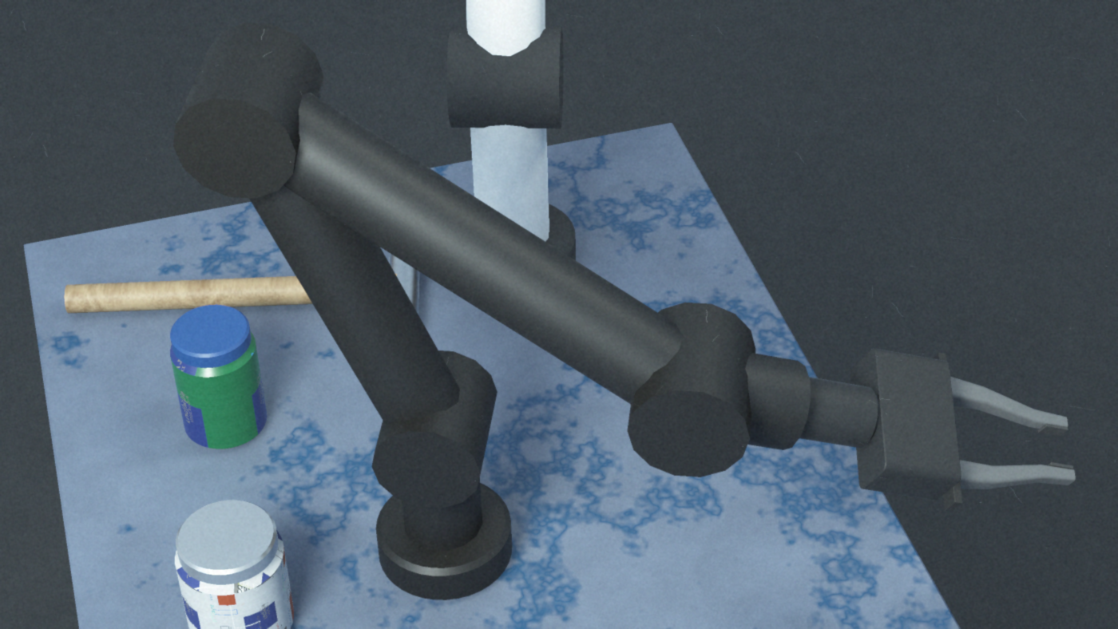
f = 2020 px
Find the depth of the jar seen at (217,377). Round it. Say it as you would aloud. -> one hundred fifty-seven centimetres
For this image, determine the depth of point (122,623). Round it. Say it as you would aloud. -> one hundred forty-nine centimetres
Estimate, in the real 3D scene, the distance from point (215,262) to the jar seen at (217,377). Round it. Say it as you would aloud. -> twenty-six centimetres
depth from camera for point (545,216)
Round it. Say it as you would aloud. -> one hundred seventy-four centimetres
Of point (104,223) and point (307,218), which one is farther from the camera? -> point (104,223)
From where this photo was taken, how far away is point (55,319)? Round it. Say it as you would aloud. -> one hundred seventy-five centimetres
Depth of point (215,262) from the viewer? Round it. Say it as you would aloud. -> one hundred eighty centimetres
